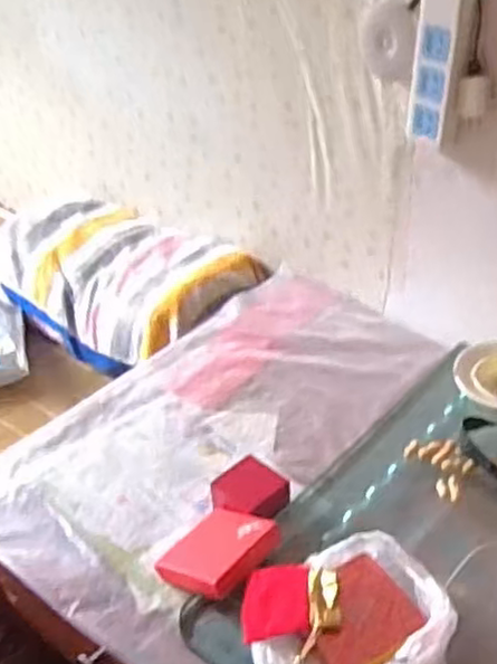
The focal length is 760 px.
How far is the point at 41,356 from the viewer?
1.28 metres

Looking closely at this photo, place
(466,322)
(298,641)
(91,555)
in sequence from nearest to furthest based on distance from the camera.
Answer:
(298,641) < (91,555) < (466,322)

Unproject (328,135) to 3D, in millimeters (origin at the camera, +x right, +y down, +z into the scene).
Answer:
(112, -255, 1051)

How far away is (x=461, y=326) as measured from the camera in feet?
3.38

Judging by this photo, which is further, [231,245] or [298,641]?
[231,245]

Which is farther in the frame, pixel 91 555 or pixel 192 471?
pixel 192 471

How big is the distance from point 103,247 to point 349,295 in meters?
0.43

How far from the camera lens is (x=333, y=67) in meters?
1.00

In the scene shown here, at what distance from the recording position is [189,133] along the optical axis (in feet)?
4.13

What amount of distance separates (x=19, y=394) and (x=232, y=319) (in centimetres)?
36.8

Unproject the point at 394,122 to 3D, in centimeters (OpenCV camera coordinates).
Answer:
(18.5, -25.4, 96.6)

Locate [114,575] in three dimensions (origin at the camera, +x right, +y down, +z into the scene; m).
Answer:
(-0.130, 0.241, 0.754)

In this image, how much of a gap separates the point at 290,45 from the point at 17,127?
2.321 ft

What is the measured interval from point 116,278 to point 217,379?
330 millimetres

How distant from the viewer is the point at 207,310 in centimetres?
112.9

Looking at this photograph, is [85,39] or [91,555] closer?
[91,555]

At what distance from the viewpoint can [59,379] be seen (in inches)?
49.44

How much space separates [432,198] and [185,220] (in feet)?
1.56

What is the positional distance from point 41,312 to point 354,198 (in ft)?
1.80

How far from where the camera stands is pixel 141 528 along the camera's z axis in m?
0.81

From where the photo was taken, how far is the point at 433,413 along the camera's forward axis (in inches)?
36.25

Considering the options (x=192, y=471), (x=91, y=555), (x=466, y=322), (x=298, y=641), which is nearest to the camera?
(x=298, y=641)

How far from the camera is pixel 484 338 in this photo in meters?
1.01
